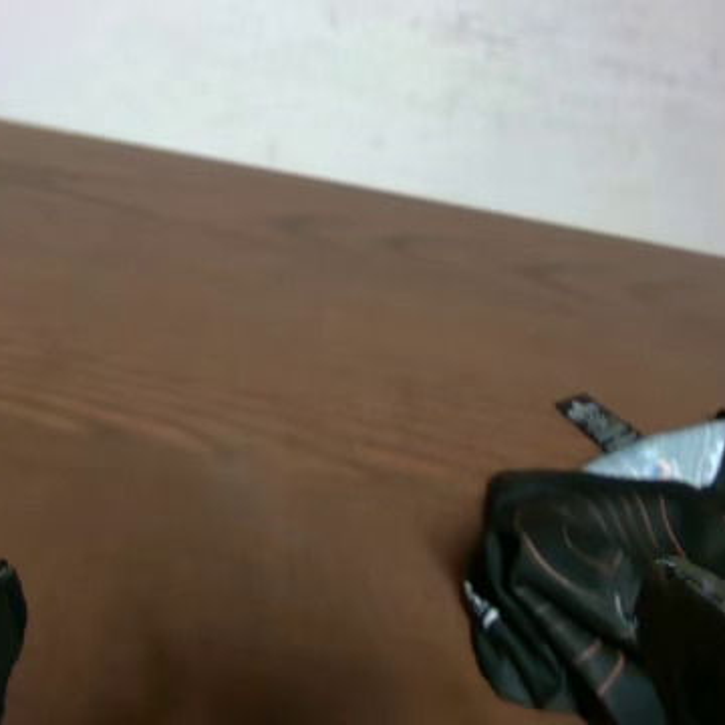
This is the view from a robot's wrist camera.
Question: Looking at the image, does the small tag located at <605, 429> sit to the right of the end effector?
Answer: Yes

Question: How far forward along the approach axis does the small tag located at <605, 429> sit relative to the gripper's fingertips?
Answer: 250 mm.

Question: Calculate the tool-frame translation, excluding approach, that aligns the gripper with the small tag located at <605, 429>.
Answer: 155 mm right; 127 mm down.

